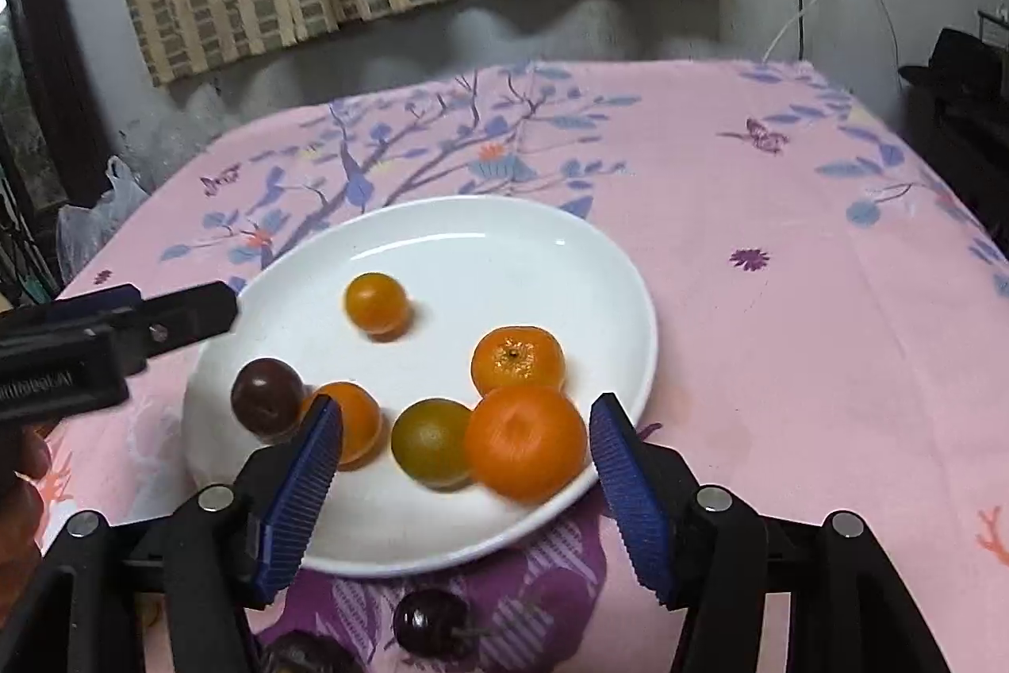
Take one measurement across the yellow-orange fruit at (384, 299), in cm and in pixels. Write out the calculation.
Real span ≈ 3.5 cm
Edge pixels: (356, 328), (400, 284)
Apparent span = √((400 - 356)² + (328 - 284)²) = 62 px
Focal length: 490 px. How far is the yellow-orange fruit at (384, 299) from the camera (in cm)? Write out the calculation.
Depth = focal length · real span / apparent span = 490 · 3.5 / 62 = 27.7 cm
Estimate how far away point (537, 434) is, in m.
0.173
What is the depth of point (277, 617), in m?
0.167
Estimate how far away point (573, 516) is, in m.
0.185
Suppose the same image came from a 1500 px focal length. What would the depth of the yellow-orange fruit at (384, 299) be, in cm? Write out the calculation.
Depth = focal length · real span / apparent span = 1500 · 3.5 / 62 = 84.7 cm
